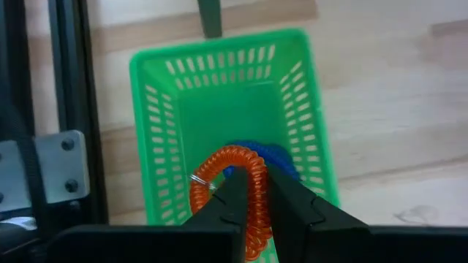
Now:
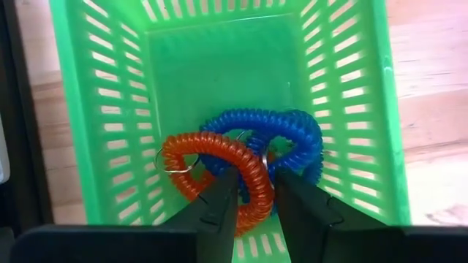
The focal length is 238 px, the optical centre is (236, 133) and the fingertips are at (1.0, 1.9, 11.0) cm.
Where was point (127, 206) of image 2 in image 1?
[166, 210]
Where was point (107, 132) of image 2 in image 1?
[156, 164]
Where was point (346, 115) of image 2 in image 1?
[307, 151]
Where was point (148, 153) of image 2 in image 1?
[176, 177]
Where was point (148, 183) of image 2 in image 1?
[177, 197]
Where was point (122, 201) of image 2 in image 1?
[163, 208]
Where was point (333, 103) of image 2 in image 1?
[300, 143]
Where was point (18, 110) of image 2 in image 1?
[92, 148]
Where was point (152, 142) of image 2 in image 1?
[179, 169]
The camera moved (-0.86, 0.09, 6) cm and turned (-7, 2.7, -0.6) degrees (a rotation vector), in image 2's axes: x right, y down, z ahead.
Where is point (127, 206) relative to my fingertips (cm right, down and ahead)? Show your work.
Same point in image 1: (166, 210)
Lens distortion: small
Without the rotation = (166, 210) rotated by (7, -2.7, 0.6) degrees = (155, 179)
Disparity in x = 155 - 127 = 28 px
Pixels from centre = 155 - 236 = -81 px
Depth = (focal length * move right - pixels from centre * move ahead) / disparity = (238 * (-0.86) - (-81) * 6) / 28 = (-204.68 - (-486)) / 28 = 281.32 / 28 = 10.0 cm
Right of the camera = (x - centre x) * depth / focal length = (127 - 236) * 10.0 / 238 = -4.6 cm
Down from the camera = (y - centre y) * depth / focal length = (206 - 133) * 10.0 / 238 = 3.1 cm
From the fingertips = (right, down, depth) - fingertips = (-4.6, 3.1, 10.0) - (1.0, 1.9, 11.0) = (-5.6, 1.2, -1.0) cm
Between the fingers? no
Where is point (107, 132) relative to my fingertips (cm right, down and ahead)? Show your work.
Same point in image 1: (156, 164)
Lens distortion: small
Without the rotation = (156, 164) rotated by (7, -2.7, 0.6) degrees = (144, 134)
Disparity in x = 144 - 107 = 37 px
Pixels from centre = 144 - 236 = -92 px
Depth = (focal length * move right - pixels from centre * move ahead) / disparity = (238 * (-0.86) - (-92) * 6) / 37 = (-204.68 - (-552)) / 37 = 347.32 / 37 = 9.4 cm
Right of the camera = (x - centre x) * depth / focal length = (107 - 236) * 9.4 / 238 = -5.1 cm
Down from the camera = (y - centre y) * depth / focal length = (132 - 133) * 9.4 / 238 = 0.0 cm
From the fingertips = (right, down, depth) - fingertips = (-5.1, 0.0, 9.4) - (1.0, 1.9, 11.0) = (-6.1, -1.9, -1.6) cm
Between the fingers? no
